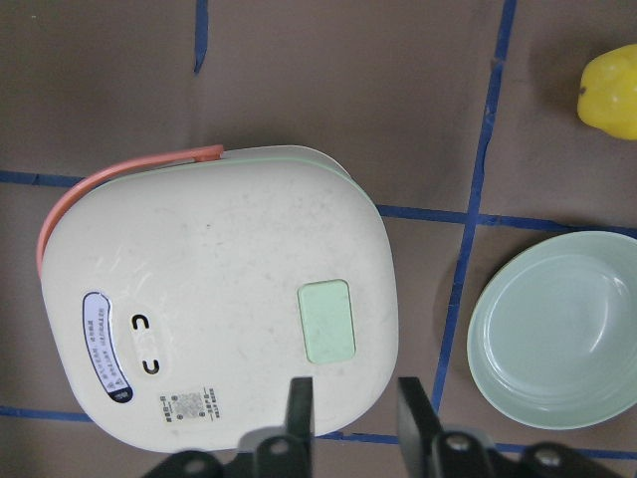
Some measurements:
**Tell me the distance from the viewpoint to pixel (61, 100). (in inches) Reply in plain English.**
From the look of it, pixel (61, 100) is 15.0 in from the camera.

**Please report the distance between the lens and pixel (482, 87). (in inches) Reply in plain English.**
From where the picture was taken, pixel (482, 87) is about 15.1 in away.

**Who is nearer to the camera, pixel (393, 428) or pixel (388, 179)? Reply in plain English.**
Pixel (393, 428) and pixel (388, 179) differ in depth, and the closer of them is pixel (388, 179).

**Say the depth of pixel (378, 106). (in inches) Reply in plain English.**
From the viewpoint of this photo, pixel (378, 106) is 15.2 in away.

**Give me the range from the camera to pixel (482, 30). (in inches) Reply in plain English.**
The camera is separated from pixel (482, 30) by 14.6 in.

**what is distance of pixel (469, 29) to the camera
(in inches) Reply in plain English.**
The depth of pixel (469, 29) is 14.6 in.

